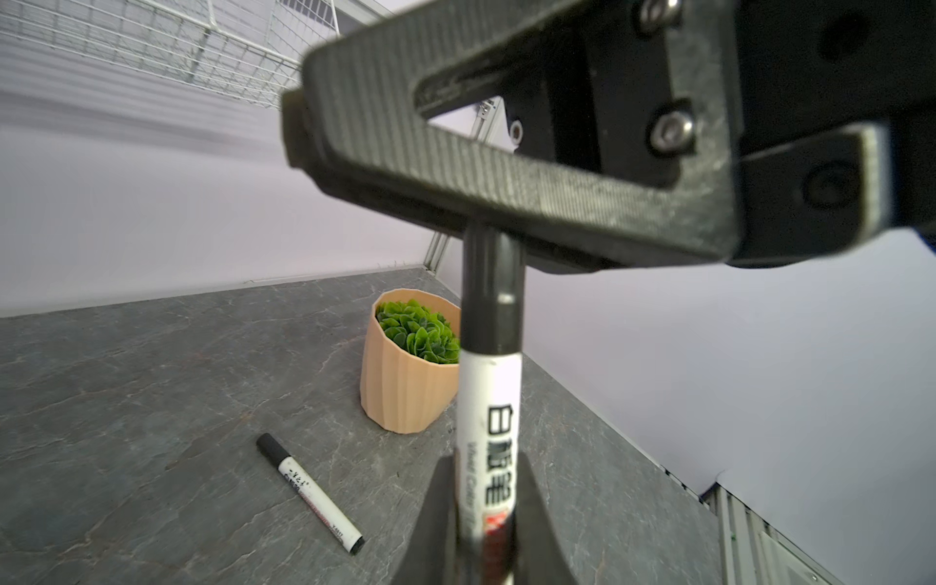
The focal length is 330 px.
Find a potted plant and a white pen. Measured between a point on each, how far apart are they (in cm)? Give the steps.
Potted plant: at (414, 325), depth ≈ 36.0 cm
White pen: at (307, 488), depth ≈ 29.5 cm
Offset in the image plane ≈ 15.5 cm
Depth offset = 36.0 - 29.5 = 6.5 cm
Straight-line distance = sqrt(offset in the image plane^2 + depth offset^2) = sqrt(15.5^2 + 6.5^2) = 16.8 cm
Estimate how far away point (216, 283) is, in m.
0.472
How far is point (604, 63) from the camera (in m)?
0.070
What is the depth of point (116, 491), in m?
0.253
